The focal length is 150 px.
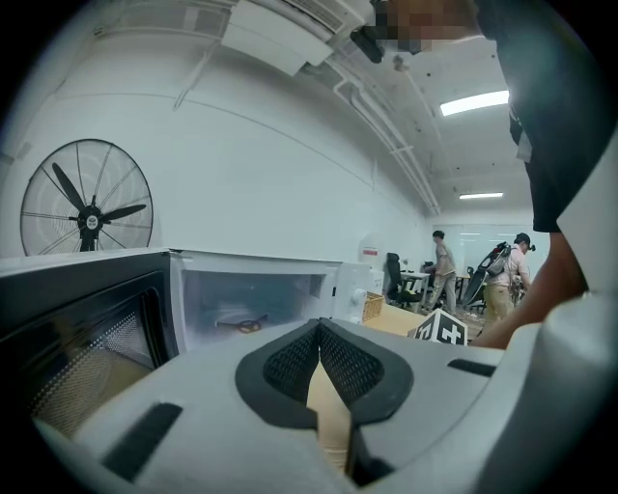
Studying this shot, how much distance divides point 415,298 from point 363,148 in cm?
263.8

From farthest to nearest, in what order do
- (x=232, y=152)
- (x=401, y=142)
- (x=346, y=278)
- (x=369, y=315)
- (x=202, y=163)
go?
1. (x=401, y=142)
2. (x=232, y=152)
3. (x=202, y=163)
4. (x=369, y=315)
5. (x=346, y=278)

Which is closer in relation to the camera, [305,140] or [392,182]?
[305,140]

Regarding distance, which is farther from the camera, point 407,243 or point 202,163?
point 407,243

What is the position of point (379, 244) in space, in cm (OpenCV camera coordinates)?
(87.5, -2.7, 184.5)

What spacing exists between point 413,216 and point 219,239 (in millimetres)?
4159

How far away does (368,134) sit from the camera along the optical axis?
6.867ft

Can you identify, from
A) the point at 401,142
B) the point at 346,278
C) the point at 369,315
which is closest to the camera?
the point at 346,278

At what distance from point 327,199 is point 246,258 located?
151.7 centimetres

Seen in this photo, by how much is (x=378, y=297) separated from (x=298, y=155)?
145.2 centimetres

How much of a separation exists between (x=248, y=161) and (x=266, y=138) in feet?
1.042

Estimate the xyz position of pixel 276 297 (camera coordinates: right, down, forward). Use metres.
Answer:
(-0.125, 0.176, 0.479)

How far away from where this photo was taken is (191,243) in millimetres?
885

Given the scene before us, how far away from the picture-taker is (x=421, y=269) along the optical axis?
13.253 feet

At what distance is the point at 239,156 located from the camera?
102.8 cm

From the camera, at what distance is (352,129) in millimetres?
1856

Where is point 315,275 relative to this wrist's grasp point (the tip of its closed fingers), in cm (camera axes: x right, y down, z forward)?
(-0.2, 1.9, 25.0)

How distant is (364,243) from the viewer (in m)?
1.918

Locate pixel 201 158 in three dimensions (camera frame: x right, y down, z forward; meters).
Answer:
(-0.849, -0.670, 0.852)

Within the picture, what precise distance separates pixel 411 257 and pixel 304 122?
12.166 feet

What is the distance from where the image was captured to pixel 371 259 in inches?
72.54

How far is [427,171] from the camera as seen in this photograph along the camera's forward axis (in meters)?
3.100

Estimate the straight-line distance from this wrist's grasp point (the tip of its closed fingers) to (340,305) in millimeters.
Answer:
253

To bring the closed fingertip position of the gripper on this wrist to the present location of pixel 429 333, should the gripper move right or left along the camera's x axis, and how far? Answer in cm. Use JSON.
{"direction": "right", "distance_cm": 15.7}

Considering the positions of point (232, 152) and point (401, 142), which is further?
point (401, 142)

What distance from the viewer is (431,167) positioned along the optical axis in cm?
307.1

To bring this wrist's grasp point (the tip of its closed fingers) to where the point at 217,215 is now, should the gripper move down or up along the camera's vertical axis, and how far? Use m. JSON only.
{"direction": "up", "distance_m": 0.289}
